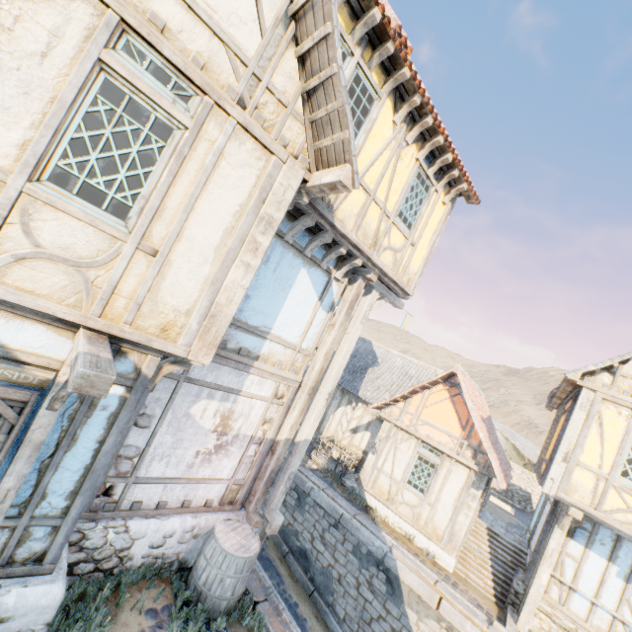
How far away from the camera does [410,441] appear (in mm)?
12469

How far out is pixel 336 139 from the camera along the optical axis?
4273mm

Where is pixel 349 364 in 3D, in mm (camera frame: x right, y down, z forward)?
(1911, 2823, 18250)

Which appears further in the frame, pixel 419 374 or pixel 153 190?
pixel 419 374

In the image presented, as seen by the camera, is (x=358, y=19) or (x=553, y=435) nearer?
(x=358, y=19)

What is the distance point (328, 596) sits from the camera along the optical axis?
10453 millimetres

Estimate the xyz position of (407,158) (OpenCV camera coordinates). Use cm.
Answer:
(191, -330, 662)

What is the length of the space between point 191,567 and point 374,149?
870cm

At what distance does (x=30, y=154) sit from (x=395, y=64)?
222 inches

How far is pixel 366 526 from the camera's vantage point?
1050 cm

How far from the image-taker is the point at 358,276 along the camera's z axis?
721 cm

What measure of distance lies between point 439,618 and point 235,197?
1188cm

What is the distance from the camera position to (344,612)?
10.1 m

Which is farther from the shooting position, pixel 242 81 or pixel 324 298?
pixel 324 298

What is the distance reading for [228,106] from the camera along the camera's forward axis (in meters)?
3.69

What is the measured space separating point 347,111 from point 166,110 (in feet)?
6.96

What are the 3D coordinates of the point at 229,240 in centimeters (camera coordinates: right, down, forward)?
(-111, -97, 406)

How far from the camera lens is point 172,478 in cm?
557

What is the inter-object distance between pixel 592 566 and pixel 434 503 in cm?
436

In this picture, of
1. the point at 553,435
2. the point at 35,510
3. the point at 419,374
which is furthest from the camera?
the point at 419,374

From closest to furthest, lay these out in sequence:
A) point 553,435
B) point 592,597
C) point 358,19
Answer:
point 358,19, point 592,597, point 553,435

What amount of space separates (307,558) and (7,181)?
13120 mm

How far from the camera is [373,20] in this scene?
191 inches
